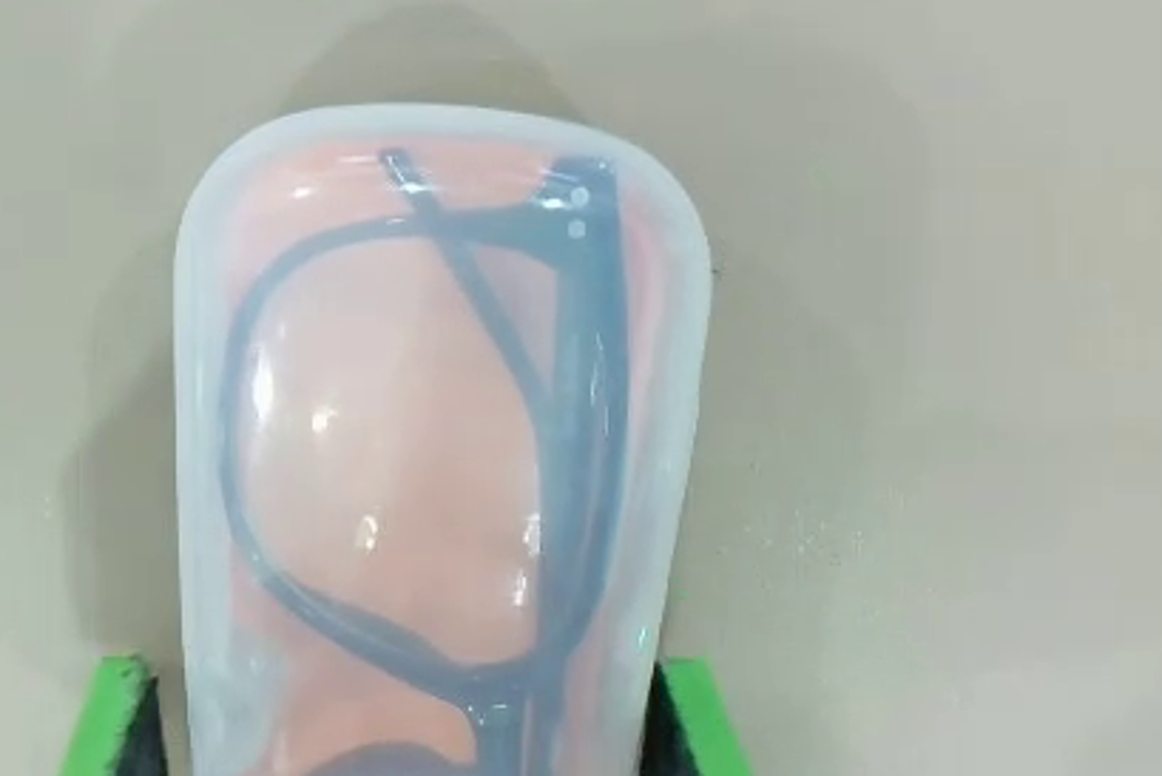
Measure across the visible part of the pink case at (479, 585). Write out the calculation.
Physical size ≈ 6.3 cm
Edges: (183, 585), (666, 585)
Size in the image = 666 − 183 = 483 px
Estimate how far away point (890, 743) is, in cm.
16.6
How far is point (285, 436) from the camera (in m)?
0.120
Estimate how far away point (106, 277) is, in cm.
13.3
